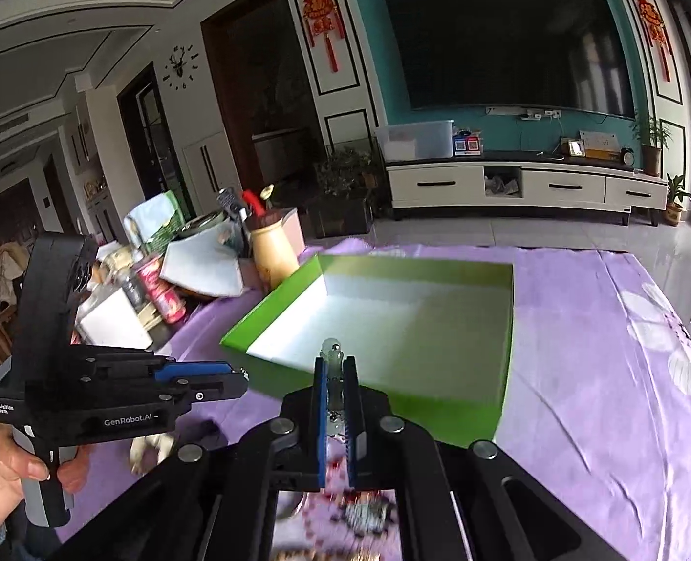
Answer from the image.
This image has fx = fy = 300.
Please report the distance between the lens and the spot at pixel (426, 111). Tell me briefly. 1.77 metres or so.
Nearer to camera: the spot at pixel (492, 142), or the spot at pixel (341, 136)? Answer in a sentence. The spot at pixel (492, 142) is the nearer one.
What's the range from the camera to the spot at pixel (174, 355)? Tell me briefly. Approximately 0.41 metres.
Give me the range from the camera to the spot at pixel (509, 103). Tell me briefly. 1.48 metres.
Depth to the spot at pixel (375, 158), please. Answer in a sentence. The depth is 1.91 metres.
The spot at pixel (328, 33) — depth? Tell me briefly. Close to 1.62 metres.
What is the true 3D distance from the spot at pixel (509, 103) to the spot at pixel (492, 142)? Answer in a sentence. My estimate is 0.31 metres.
